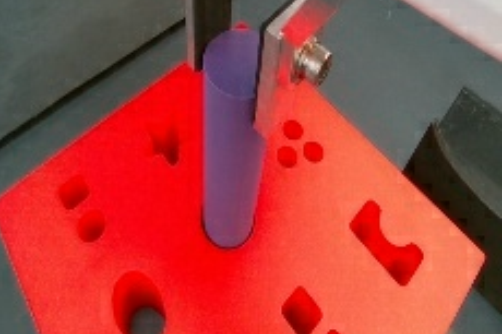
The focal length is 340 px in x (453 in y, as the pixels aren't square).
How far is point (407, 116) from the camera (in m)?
0.331
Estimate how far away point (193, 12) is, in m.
0.138
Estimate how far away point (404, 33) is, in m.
0.390
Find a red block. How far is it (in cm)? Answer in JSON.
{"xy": [348, 282], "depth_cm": 20.4}
